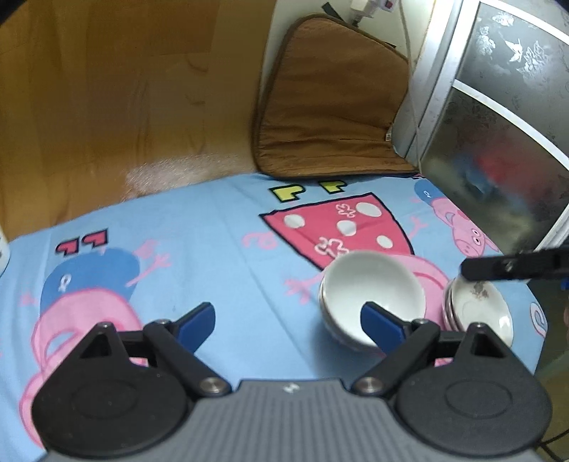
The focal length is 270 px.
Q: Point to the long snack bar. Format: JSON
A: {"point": null}
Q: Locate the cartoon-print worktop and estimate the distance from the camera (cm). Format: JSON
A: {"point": [221, 256], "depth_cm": 28.0}
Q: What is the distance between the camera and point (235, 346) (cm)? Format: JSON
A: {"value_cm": 21.1}
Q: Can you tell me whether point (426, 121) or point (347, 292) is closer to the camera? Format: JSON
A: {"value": "point (347, 292)"}
